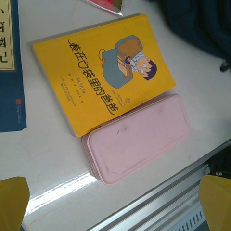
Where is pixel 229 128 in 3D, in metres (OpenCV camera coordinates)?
(0.281, 0.032, 0.469)

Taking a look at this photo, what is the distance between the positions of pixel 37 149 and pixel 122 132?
0.126 m

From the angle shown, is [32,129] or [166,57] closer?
[32,129]

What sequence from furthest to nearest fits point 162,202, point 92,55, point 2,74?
1. point 162,202
2. point 92,55
3. point 2,74

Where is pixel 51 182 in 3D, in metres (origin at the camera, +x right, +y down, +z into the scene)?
(-0.092, 0.095, 0.268)

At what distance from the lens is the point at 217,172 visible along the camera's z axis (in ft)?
1.402

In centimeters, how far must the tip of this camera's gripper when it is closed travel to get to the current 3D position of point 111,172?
19.6

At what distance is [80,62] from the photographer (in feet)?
0.919

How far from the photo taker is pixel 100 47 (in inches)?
11.71

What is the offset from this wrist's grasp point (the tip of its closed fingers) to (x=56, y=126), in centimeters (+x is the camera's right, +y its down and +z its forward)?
(-8.5, -1.9, 18.0)

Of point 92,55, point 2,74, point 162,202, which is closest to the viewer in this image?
point 2,74

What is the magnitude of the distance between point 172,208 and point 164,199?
1.13 inches

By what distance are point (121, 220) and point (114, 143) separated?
141mm

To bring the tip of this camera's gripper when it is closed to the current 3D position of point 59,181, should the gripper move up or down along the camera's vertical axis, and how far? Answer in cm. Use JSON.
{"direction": "down", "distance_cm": 6.1}

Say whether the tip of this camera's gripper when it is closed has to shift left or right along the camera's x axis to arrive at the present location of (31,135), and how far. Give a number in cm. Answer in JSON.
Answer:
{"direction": "left", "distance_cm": 11.5}

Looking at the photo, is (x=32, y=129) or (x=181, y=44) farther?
(x=181, y=44)

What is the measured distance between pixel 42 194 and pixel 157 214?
219 mm

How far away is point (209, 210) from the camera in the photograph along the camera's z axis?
87 millimetres

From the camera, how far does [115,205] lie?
1.035 feet

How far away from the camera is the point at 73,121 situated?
0.267 metres

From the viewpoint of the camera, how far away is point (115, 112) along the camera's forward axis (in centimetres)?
30.0

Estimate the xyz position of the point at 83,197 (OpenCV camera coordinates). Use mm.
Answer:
(-49, 127, 290)

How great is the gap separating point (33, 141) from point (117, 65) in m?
0.173

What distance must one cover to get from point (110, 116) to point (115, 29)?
0.146 meters

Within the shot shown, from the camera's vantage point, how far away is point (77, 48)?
0.280 metres

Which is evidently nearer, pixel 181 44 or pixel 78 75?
pixel 78 75

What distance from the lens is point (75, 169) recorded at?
28.5 cm
